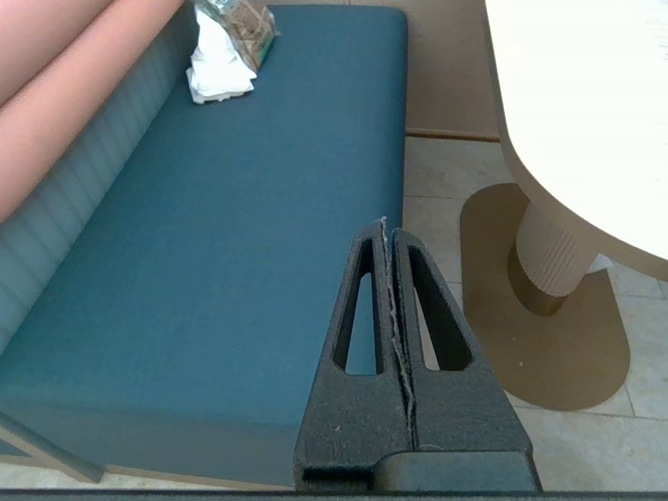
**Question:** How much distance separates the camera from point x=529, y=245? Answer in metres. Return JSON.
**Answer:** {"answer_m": 1.013}

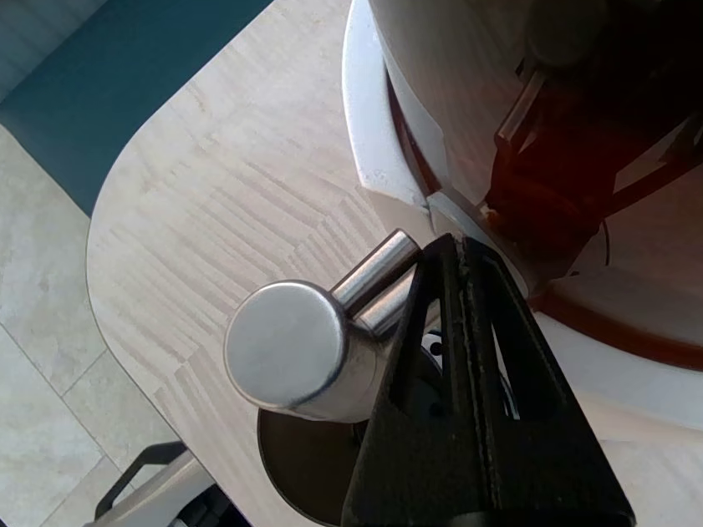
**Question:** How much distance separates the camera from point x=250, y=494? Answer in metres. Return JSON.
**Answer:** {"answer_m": 0.363}

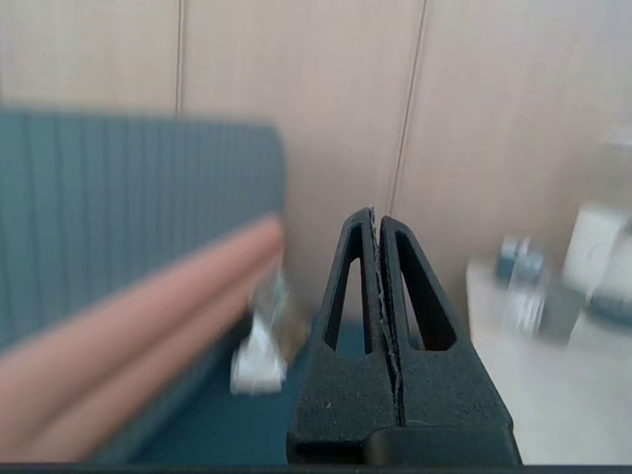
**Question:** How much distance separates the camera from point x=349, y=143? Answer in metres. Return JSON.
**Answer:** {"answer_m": 1.463}

